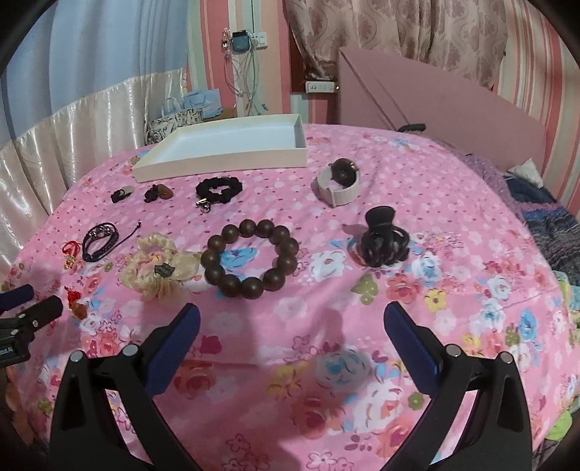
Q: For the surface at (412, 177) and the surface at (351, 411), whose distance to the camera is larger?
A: The surface at (412, 177)
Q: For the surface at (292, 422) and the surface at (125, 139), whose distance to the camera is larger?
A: The surface at (125, 139)
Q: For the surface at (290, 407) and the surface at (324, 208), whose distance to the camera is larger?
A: The surface at (324, 208)
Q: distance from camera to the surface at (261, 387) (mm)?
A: About 125 mm
